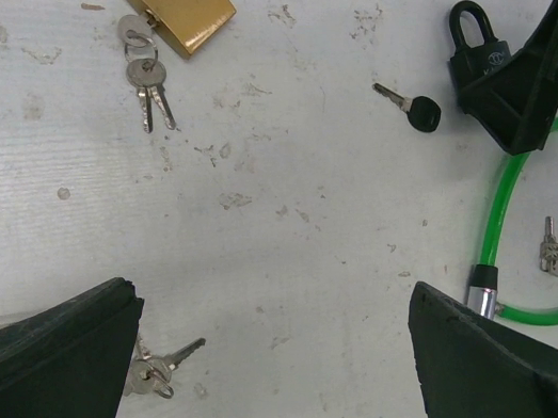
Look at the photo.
Would translating the metal ferrule seen at 482,300 in the image's +x direction increase its horizontal distance from the gripper?
Options: Yes | No

Yes

which way do i move the gripper sideways to get away from the black padlock seen at 476,44?
Options: left | right

left

Moving forward 6 cm, would the gripper's fingertips stop short of the metal ferrule seen at 482,300?
Options: No | Yes

Yes

As seen in the frame, should the metal ferrule seen at 482,300 be carried up or down to reach the black padlock seen at 476,44?
Options: down | up

up

